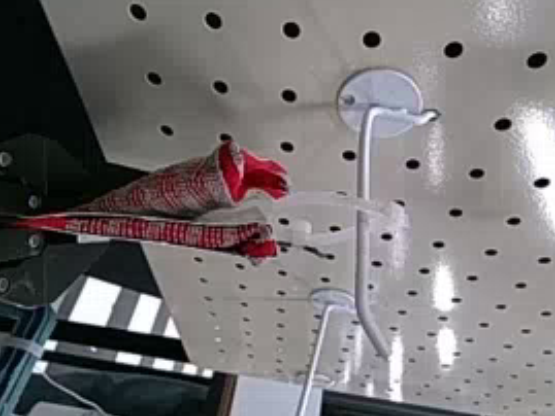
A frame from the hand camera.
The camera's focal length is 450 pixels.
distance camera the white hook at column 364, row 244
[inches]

~5.6 in

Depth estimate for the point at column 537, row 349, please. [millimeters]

~325 mm

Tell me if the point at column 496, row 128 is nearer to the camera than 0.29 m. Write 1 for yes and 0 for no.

1

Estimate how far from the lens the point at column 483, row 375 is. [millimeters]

~382 mm

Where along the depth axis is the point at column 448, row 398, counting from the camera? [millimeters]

~443 mm

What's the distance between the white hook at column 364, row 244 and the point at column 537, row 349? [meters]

~0.265 m

